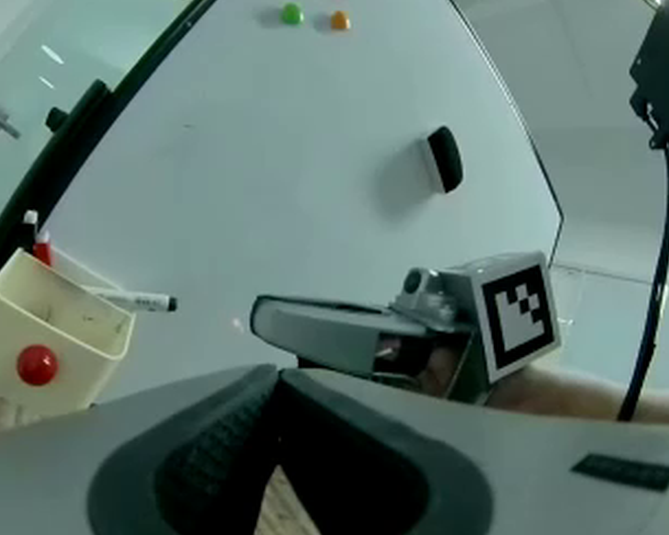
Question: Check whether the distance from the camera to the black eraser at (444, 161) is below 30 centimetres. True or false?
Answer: False.

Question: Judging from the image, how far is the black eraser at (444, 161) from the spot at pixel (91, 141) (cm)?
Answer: ~50.7 centimetres.

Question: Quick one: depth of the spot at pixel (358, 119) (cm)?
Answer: ~44.0 centimetres.

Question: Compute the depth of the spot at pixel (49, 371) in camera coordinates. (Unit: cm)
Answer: ~18.8 centimetres.

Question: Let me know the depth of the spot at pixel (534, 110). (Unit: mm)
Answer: ~2708 millimetres.

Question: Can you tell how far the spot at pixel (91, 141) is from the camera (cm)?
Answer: ~25.2 centimetres.

